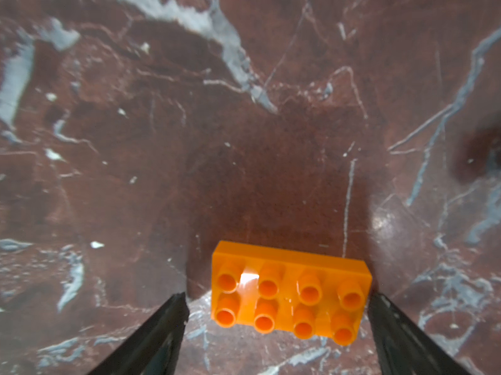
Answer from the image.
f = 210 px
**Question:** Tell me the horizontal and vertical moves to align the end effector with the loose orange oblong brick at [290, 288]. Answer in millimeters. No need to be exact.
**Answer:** right: 5, up: 13

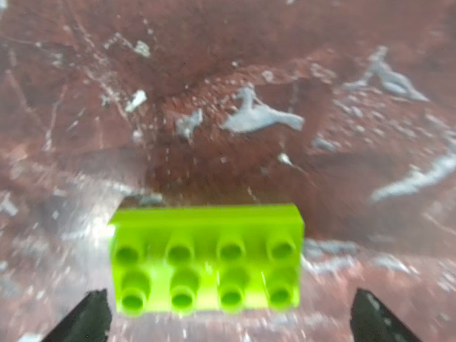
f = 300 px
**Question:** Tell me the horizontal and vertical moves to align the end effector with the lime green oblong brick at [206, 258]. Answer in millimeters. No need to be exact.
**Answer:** left: 8, up: 12

